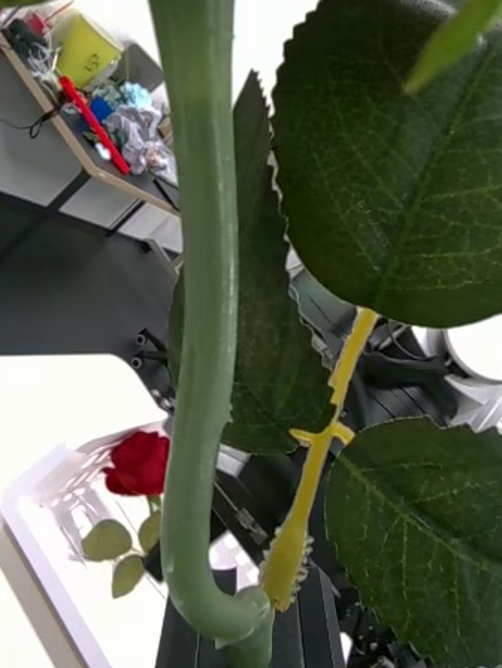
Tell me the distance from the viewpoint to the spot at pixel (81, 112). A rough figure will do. 2.0 m
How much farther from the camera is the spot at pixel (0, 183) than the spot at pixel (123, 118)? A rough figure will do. 0.5 m
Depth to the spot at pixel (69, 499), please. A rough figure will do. 0.7 m
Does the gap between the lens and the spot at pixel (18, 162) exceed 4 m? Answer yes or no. no
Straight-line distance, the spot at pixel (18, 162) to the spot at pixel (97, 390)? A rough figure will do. 2.0 m
